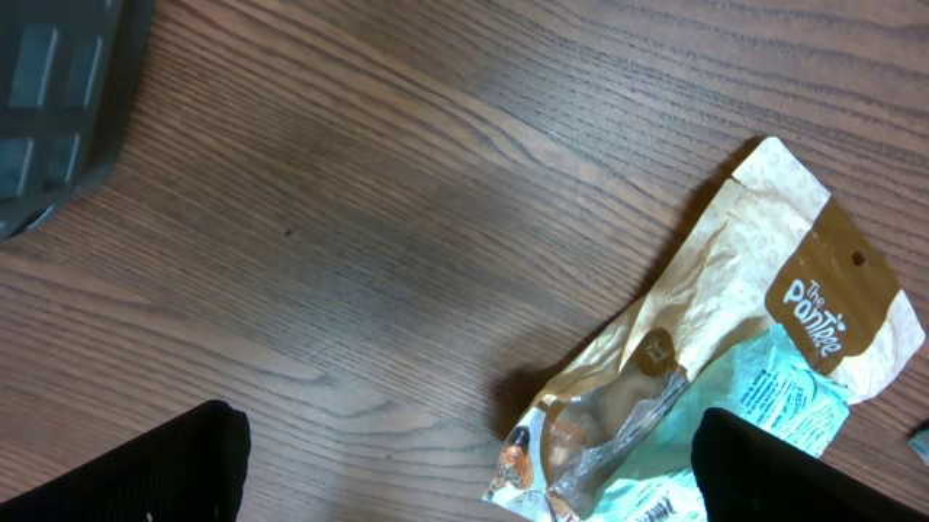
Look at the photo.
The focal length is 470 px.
the teal pack at pixel [759, 383] distance to camera = 20 cm
TCP lateral offset to the teal pack at pixel [759, 383] = 13 cm right
